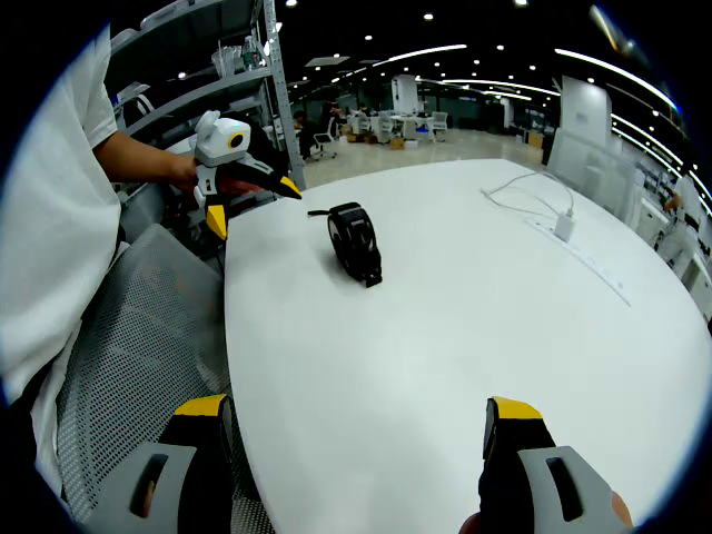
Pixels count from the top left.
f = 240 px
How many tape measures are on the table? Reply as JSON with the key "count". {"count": 1}
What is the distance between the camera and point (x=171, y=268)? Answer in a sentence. The depth of point (x=171, y=268) is 25.5 cm.
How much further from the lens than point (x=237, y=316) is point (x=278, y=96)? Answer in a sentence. Depth-wise, point (x=278, y=96) exceeds point (x=237, y=316) by 43.0 cm.
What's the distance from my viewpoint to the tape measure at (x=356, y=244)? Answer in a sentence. From where the picture was taken, the tape measure at (x=356, y=244) is about 28.3 cm away.
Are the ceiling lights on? Yes, they are on.
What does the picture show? A wide-angle view of a white table with a small black object and a white power strip on it, grippers with yellow tips nearby, and a large office-like room behind.
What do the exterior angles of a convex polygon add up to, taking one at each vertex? They always add up to 360 degrees.
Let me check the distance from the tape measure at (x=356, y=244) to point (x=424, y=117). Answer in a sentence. The real-world distance between the tape measure at (x=356, y=244) and point (x=424, y=117) is approximately 434.3 cm.
